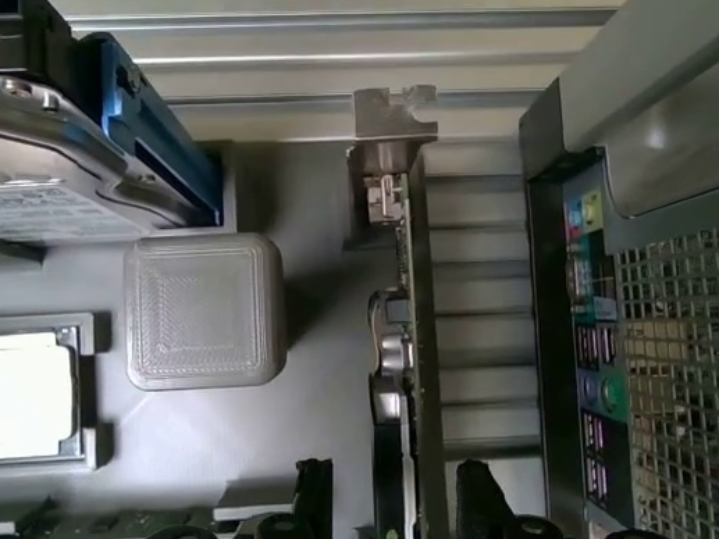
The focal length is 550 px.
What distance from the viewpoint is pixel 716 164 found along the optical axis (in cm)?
14.0

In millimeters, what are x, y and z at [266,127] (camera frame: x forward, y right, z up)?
(253, -43, 66)

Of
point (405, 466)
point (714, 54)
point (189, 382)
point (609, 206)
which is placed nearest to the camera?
point (189, 382)

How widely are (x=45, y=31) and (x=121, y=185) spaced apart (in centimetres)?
5.7

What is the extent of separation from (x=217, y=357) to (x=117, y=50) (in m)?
0.072

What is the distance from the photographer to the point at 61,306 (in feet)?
0.770

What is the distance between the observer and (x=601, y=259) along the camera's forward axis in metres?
0.205

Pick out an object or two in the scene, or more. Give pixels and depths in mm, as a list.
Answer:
- silver hard drive (4, 160): 120 mm
- memory stick (60, 528): 213 mm
- card (413, 335): 161 mm
- processor chip (22, 399): 216 mm

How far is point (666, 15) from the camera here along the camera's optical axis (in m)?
0.136

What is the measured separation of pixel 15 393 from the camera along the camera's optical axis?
21.6 cm

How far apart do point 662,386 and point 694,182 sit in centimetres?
6.3

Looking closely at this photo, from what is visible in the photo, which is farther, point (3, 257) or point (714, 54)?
point (3, 257)

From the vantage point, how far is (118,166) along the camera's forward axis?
135 mm

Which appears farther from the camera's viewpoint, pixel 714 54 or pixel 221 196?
pixel 221 196

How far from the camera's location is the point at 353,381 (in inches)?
9.40

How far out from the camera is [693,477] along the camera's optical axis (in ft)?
0.511

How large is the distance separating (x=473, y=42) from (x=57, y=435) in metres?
0.251

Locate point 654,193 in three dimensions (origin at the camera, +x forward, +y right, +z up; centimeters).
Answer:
(16.9, 9.1, 2.3)
